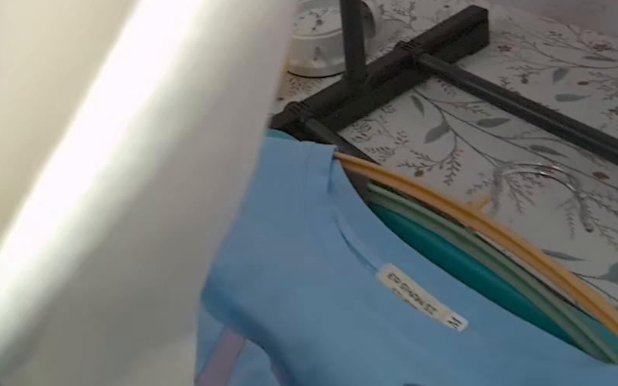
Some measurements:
Input: Would you say point x=346, y=385 lies more than 47 centimetres from where the camera is?
Output: No.
Input: Would you say point x=398, y=314 lies more than 10 centimetres from where the camera is?
Output: Yes.
Input: Would you say point x=377, y=242 lies more than 60 centimetres from where the camera is?
Output: No.
Input: Would you say point x=365, y=322 lies more than 20 centimetres from where the camera is?
Output: Yes.
Input: Would you say point x=520, y=272 lies more than 20 centimetres from where the camera is?
Output: Yes.
Input: Would you say point x=238, y=344 lies more than 11 centimetres from where the camera is?
Output: Yes.
Input: Quick one: depth of point x=356, y=310 in centimeters? Roughly is fine.
Output: Approx. 28 centimetres.
